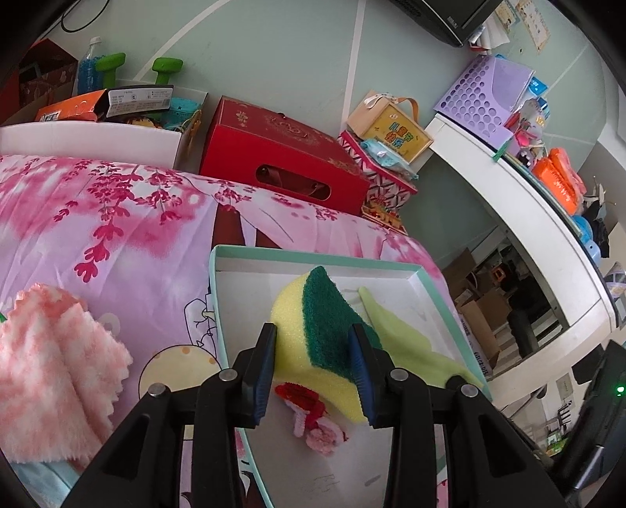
Input: Estimate depth: the surface at [477, 258]. I need it in millimetres.
Output: 1464 mm.
Input: What is the direct line distance between the surface at [303, 105] and the surface at [262, 109] in millimetres?
Output: 124 mm.
Input: Order the surface at [262, 109] and the surface at [319, 412] by distance to the camera: which is closest?
Output: The surface at [319, 412].
Input: For this image, determine the depth of the surface at [303, 105]. I need it in millimetres.
Output: 528 mm.
Input: Estimate the distance between the camera and the surface at [144, 367]. I need it in millimetres.
Output: 119 mm.
